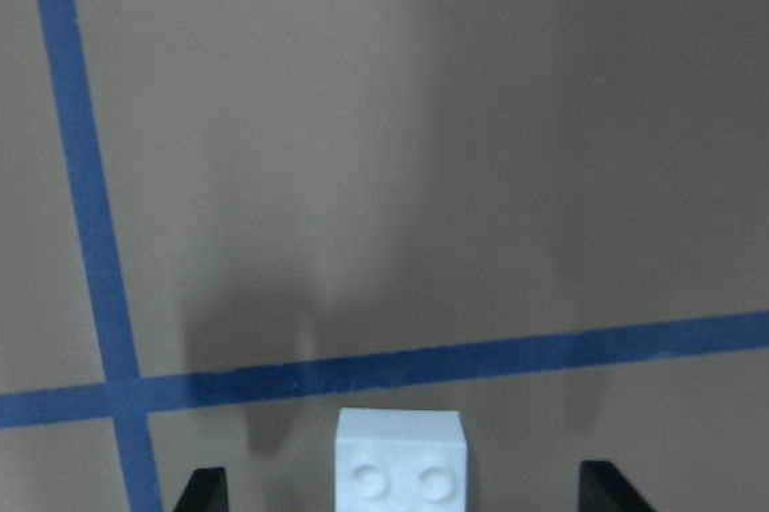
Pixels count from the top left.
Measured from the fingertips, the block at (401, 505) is 0.9cm away.
